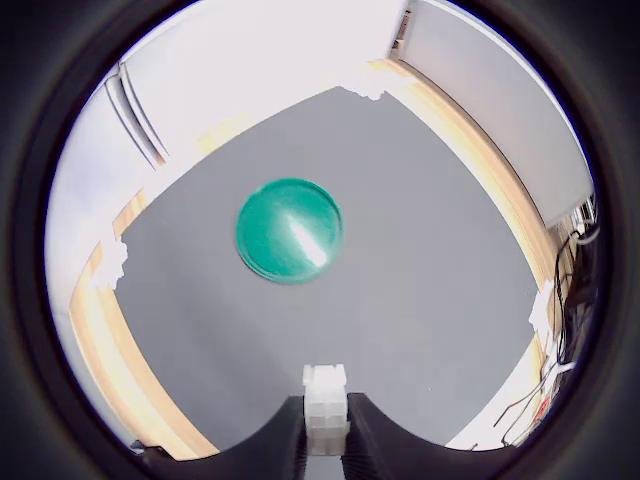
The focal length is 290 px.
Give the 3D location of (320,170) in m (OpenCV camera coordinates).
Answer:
(-0.002, -0.069, 0.248)

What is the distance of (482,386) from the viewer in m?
0.20

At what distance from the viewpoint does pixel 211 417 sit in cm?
18.2

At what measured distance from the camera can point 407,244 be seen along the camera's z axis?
23.4 cm

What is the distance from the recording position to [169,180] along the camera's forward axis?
0.24 m

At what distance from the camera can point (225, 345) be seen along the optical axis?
203 millimetres

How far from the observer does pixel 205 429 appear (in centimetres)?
17.6

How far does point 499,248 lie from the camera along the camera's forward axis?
24.0cm

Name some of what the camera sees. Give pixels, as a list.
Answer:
- white terminal (325, 395)

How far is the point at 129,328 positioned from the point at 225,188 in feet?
0.58

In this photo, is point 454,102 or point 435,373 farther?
point 454,102

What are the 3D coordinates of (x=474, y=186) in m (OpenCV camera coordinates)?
(0.165, -0.067, 0.258)

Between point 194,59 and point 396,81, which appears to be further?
point 396,81

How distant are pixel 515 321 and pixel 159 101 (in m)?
0.42

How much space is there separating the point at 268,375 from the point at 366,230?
144 mm

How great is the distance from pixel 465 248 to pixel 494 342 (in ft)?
0.35

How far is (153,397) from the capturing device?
0.18 m
